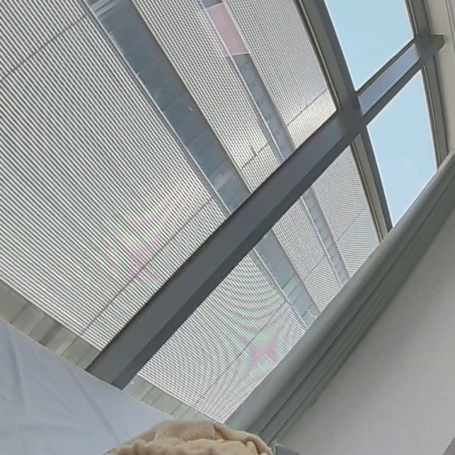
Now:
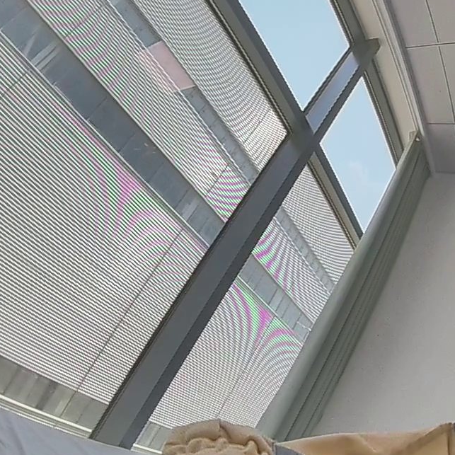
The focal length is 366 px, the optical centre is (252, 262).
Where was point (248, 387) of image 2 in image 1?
[243, 363]
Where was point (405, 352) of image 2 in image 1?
[412, 358]
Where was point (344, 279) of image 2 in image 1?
[360, 274]
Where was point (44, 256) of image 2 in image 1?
[72, 193]
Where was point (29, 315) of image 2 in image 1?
[46, 250]
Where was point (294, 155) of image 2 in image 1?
[337, 135]
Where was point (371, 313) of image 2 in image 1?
[385, 315]
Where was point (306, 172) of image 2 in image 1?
[346, 155]
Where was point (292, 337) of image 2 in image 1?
[297, 322]
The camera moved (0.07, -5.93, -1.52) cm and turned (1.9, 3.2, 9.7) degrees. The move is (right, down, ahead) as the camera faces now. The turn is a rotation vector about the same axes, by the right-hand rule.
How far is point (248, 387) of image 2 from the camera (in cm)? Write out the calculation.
In image 1: (243, 363)
Lens distortion: small
Corrected for the turn = (243, 363) rotated by (-1.9, -3.2, -9.7) degrees = (241, 378)
Disparity in y = 378 − 387 = -9 px, too small to triangulate
Depth ≈ 177.3 cm
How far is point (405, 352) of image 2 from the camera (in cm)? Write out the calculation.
In image 1: (412, 358)
Lens distortion: too large to triangulate
Depth ≈ 206.3 cm
